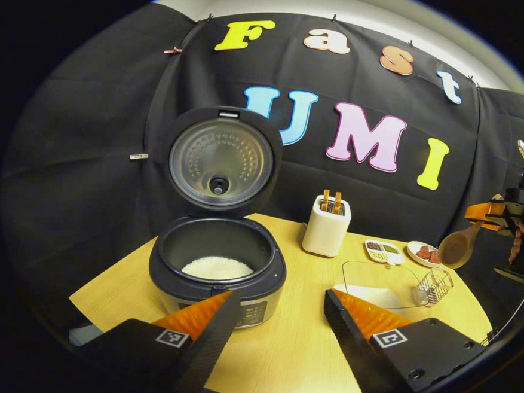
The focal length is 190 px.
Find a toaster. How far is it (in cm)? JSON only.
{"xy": [326, 227], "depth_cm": 56.1}
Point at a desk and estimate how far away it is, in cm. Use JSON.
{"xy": [290, 346], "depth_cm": 27.1}
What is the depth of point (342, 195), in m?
0.822
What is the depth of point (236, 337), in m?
0.273
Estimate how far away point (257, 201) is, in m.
0.422
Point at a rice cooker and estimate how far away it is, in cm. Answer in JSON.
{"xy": [217, 274], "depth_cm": 36.4}
